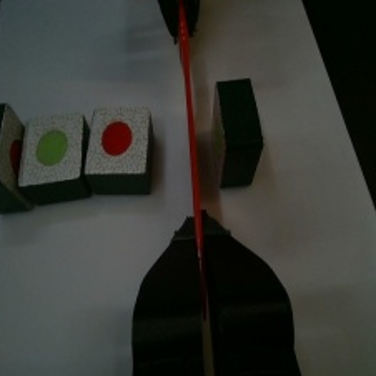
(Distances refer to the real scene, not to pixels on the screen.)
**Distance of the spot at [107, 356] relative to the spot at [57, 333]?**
29 mm

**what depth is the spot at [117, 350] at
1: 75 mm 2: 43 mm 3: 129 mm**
3

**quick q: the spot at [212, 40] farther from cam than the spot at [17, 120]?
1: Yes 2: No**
1

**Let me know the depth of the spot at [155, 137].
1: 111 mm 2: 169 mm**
2

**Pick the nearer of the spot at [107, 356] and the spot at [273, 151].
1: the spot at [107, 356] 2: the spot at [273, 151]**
1

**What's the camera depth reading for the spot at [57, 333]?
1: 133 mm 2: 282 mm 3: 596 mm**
1

